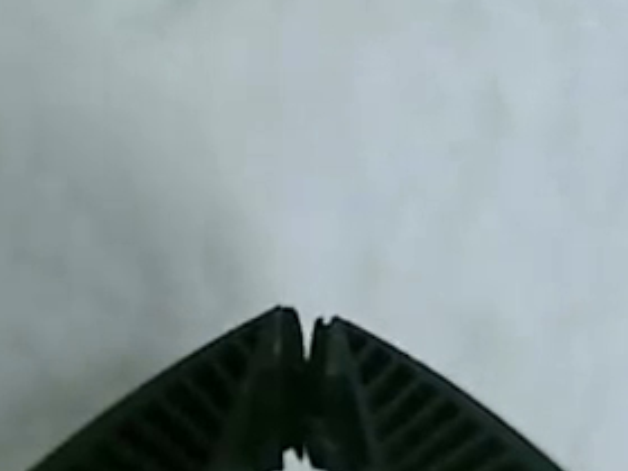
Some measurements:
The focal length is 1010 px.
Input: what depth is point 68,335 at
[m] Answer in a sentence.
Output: As far as I can tell, point 68,335 is 0.139 metres from the camera.
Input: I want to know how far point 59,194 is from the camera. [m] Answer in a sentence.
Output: The image puts point 59,194 at a depth of 0.137 metres.
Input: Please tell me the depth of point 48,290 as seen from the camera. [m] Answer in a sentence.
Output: From where the picture was taken, point 48,290 is about 0.138 metres away.
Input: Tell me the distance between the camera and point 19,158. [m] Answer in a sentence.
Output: The estimated depth of point 19,158 from the camera is 0.135 metres.
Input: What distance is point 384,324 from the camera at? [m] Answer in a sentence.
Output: The image puts point 384,324 at a depth of 0.151 metres.
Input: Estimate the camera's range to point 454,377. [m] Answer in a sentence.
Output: Relative to the camera, point 454,377 sits at a depth of 0.154 metres.
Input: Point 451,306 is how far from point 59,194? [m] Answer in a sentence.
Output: The distance of point 59,194 from point 451,306 is about 0.060 metres.
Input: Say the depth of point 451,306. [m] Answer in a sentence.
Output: Point 451,306 lies at roughly 0.154 metres from the camera.
